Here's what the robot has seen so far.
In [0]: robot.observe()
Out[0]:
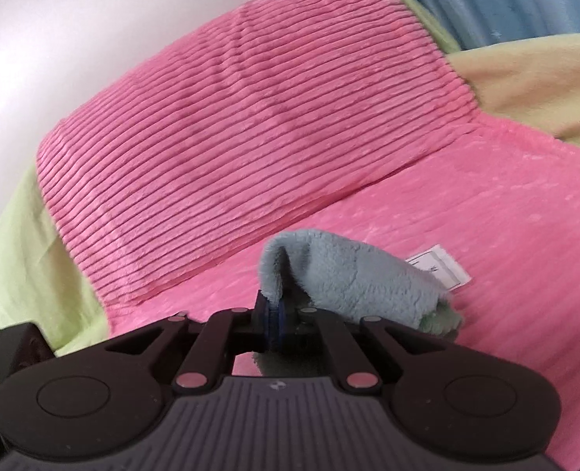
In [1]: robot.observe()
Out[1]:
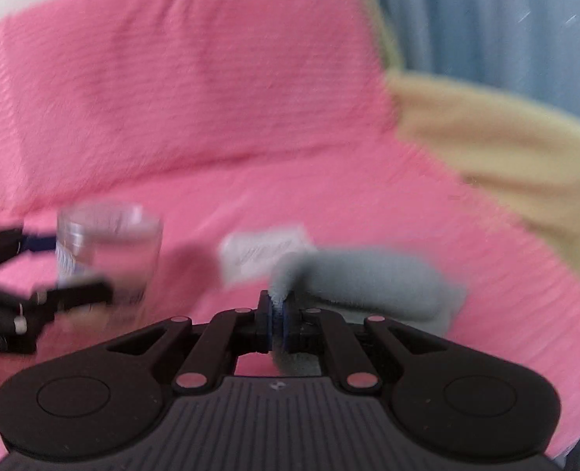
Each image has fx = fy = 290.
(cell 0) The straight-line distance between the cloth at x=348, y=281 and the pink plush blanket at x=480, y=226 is 207 millimeters.
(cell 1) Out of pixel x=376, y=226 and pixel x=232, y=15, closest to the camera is pixel x=376, y=226.
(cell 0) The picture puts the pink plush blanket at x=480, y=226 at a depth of 243 millimeters.
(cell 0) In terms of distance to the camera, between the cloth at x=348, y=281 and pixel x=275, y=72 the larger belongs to pixel x=275, y=72.
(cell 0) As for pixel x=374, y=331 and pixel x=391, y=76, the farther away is pixel x=391, y=76.
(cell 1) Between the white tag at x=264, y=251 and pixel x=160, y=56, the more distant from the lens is pixel x=160, y=56.
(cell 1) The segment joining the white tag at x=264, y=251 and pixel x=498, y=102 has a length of 368 millimeters.
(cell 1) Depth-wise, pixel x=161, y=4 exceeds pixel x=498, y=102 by 56 millimeters.
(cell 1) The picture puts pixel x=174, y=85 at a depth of 399 millimeters.
